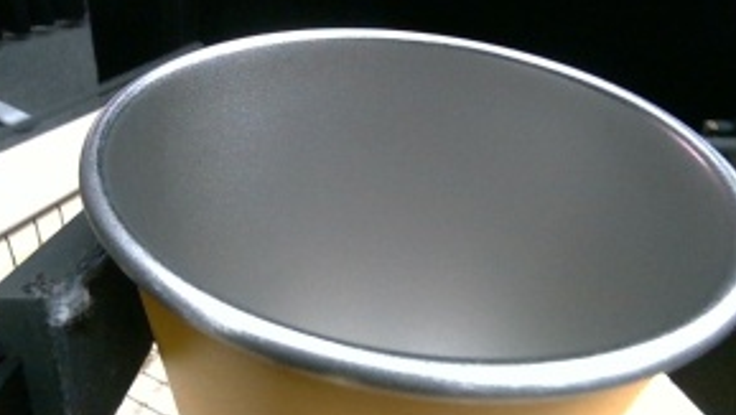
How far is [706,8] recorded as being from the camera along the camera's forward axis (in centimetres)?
59.7

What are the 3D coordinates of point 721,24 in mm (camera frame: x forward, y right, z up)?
(596, 379, 197)

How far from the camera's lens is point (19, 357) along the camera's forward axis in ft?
0.211

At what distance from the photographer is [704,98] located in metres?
0.635

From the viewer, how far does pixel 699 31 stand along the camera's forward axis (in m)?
0.609

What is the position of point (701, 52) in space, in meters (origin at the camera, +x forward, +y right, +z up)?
(0.616, 0.368, 0.172)

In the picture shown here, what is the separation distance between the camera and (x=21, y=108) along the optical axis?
66.38 inches

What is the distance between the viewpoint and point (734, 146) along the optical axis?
1.190 ft

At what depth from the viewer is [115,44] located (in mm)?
1380

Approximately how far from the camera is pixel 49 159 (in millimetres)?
397

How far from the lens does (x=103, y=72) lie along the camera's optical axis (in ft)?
4.617
